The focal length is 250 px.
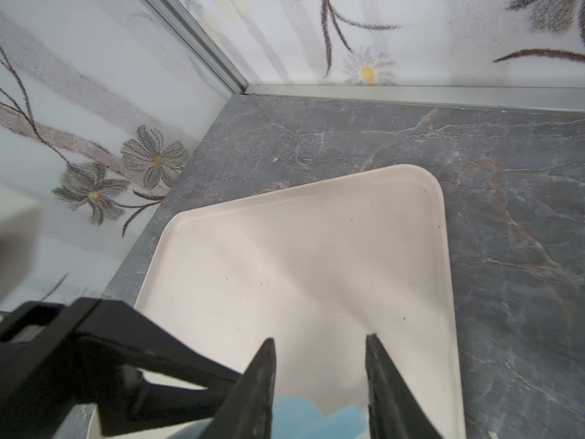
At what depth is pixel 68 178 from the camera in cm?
43.3

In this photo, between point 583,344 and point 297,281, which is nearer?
point 583,344

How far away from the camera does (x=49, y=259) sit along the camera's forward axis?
452 mm

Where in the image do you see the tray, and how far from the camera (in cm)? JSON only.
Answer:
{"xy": [303, 266], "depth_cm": 23.4}

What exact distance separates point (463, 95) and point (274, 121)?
0.791ft

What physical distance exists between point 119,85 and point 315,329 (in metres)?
0.469

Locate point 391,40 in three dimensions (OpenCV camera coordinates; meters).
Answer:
(0.103, -0.175, 0.244)

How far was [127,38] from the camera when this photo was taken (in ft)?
1.351

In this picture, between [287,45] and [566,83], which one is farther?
[287,45]

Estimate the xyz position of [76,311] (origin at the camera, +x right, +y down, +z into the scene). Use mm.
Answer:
(-93, 37, 120)

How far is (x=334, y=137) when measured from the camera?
0.279m

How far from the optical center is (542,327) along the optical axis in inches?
4.92

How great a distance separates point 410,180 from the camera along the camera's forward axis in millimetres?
198

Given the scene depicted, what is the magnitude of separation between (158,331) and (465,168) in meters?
0.222

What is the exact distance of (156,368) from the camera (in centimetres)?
11.8

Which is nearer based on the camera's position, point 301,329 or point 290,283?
point 301,329

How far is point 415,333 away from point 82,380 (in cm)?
17.8

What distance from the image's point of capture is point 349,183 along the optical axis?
23.2cm
